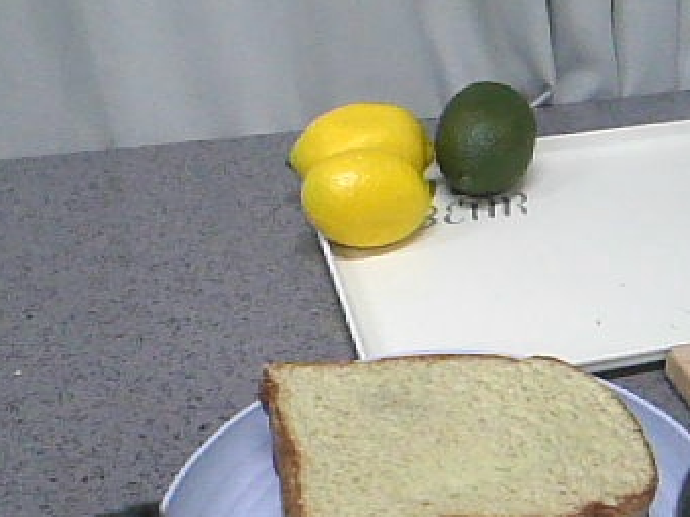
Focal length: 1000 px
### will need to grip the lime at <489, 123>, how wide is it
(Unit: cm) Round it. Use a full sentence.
A grasp on the lime at <489, 123> requires a jaw opening of about 6 cm.

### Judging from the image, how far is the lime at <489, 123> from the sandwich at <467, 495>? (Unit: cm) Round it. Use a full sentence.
Measured in 3D, the distance from the lime at <489, 123> to the sandwich at <467, 495> is 34 cm.

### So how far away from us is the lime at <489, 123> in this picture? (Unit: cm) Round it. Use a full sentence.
Along the camera's viewing axis, the lime at <489, 123> is 63 cm out.

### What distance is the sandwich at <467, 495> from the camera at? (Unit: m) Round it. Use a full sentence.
The camera is separated from the sandwich at <467, 495> by 0.35 m.

